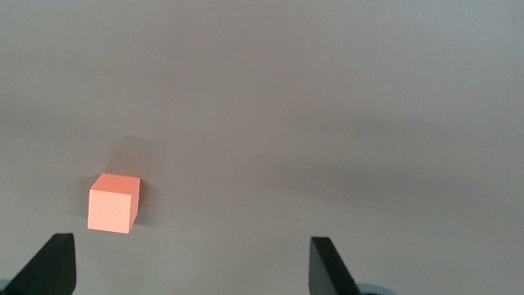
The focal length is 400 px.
Input: How far is the orange block from the end of the gripper fingers? No need to be exact. Don't use digits.
Output: seventeen inches
